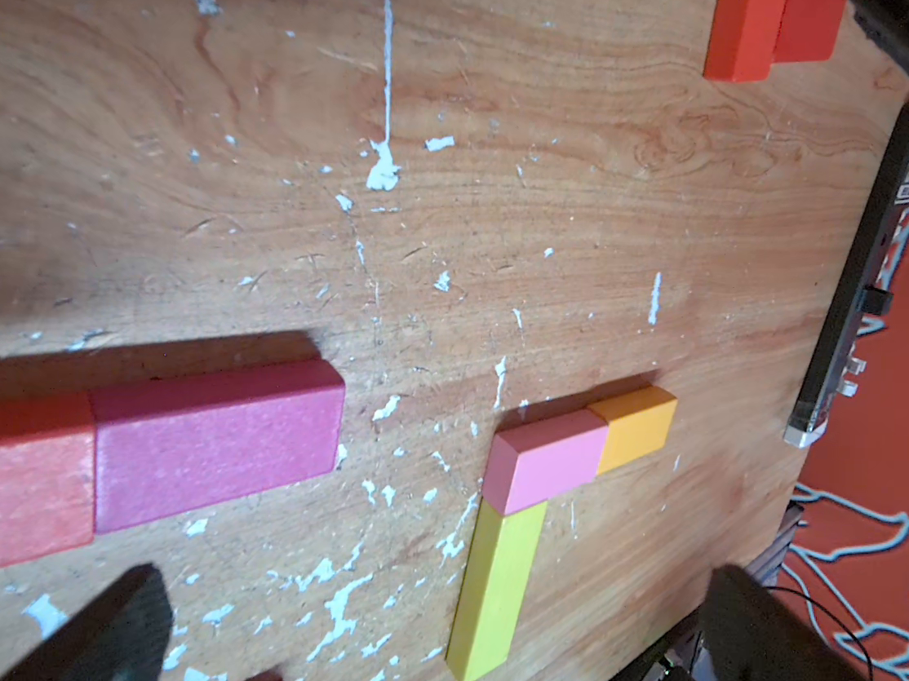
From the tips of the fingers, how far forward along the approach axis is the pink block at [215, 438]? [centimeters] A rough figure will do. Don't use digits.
Four centimetres.
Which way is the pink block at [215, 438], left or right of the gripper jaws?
Left.
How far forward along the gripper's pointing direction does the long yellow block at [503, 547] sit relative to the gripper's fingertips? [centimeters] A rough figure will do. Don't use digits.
Ten centimetres.
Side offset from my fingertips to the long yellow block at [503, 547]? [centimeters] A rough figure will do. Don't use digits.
Three centimetres to the right.
